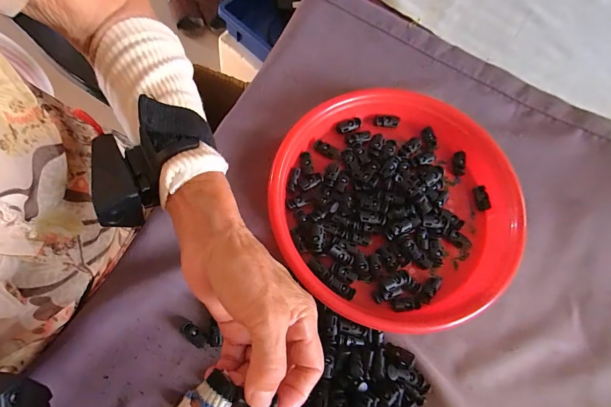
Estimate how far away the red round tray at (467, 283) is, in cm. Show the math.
Edge pixels: (267, 211), (525, 211)
Actual size ≈ 26.9 cm
Apparent size = 525 - 267 = 258 px
Focal length ≈ 330 px
Depth = focal length × actual size / apparent size = 330 × 26.9 / 258 = 34.4 cm
